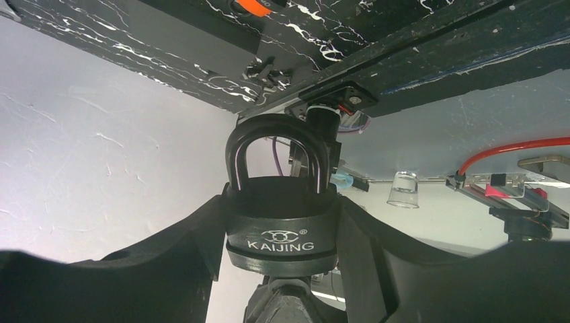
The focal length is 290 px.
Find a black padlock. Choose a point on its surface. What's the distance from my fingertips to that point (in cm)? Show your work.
Where the fingertips would meet: at (281, 201), depth ≈ 14.9 cm
Black padlock: at (281, 208), depth ≈ 12.0 cm
Forward = object depth - fingertip depth = 12.0 - 14.9 = -2.9 cm
Right of the fingertips ≈ 0.0 cm
Down from the fingertips ≈ -0.1 cm
Straight-line distance = √(forward² + right² + down²) = √((-2.9)² + 0.0² + (-0.1)²) = 2.9 cm
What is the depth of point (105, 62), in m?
0.623
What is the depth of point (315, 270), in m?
0.129
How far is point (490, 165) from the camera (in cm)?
63.8
